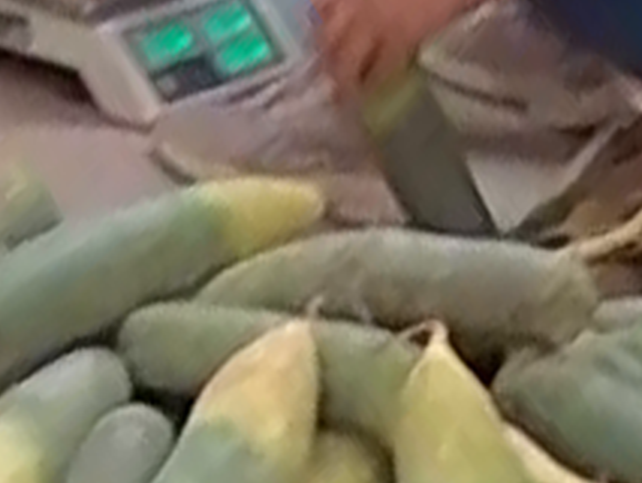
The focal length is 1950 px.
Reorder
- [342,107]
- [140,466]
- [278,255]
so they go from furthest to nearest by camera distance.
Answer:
1. [342,107]
2. [278,255]
3. [140,466]

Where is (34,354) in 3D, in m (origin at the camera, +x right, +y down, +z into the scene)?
(-0.140, 0.055, 0.946)

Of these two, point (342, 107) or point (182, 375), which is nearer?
point (182, 375)

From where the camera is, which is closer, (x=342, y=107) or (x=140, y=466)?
(x=140, y=466)

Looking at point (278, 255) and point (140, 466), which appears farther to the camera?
point (278, 255)

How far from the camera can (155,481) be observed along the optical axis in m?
0.829

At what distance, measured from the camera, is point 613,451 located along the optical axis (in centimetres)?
91.2

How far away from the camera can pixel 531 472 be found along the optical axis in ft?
2.867

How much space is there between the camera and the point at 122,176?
159.8cm

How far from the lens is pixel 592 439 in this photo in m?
0.909

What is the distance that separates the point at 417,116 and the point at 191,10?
0.337 m

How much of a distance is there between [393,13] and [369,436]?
493 mm

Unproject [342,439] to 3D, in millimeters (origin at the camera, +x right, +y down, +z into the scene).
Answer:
(10, 91, 900)

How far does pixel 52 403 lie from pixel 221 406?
0.298 ft

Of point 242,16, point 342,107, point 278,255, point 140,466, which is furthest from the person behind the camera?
point 242,16

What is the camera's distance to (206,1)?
173.0 cm

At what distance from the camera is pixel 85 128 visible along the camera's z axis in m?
1.587

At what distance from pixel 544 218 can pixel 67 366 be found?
0.663 meters

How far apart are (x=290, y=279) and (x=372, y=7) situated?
0.390 meters

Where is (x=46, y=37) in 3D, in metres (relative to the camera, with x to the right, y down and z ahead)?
(-0.228, -0.170, 1.618)

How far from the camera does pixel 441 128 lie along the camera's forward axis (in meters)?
1.474

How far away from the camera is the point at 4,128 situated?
1519mm

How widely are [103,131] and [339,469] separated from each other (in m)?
0.745
